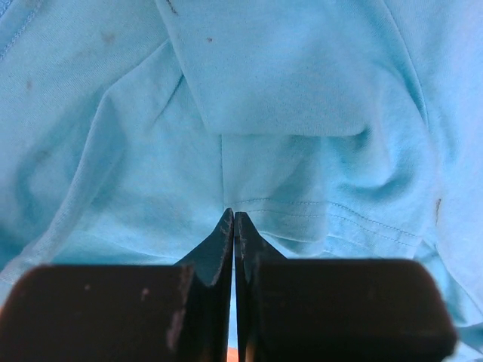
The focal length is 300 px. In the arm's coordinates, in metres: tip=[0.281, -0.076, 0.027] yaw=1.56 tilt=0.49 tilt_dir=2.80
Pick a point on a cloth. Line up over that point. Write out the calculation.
Cloth: pixel (324, 118)
Spot straight below the gripper: (233, 211)
Gap right in the picture ≈ 0.036 m
Gap up in the picture ≈ 0.051 m
Picture right, in the arm's axes = (cos(yaw), sin(yaw)) = (cos(1.56), sin(1.56)) = (0.011, 1.000)
Picture up, in the arm's axes = (-sin(yaw), cos(yaw)) = (-1.000, 0.011)
Move = gap right × picture right + gap up × picture up = 0.036 × (0.011, 1.000) + 0.051 × (-1.000, 0.011) = (-0.051, 0.037) m
Target = tip + move = (0.281, -0.076) + (-0.051, 0.037) = (0.230, -0.039) m
Distance to move = √((-0.051)² + 0.037²) = 0.063 m
Lined up before the move (within 0.02 m)? 0.063 ≥ 0.02, so no
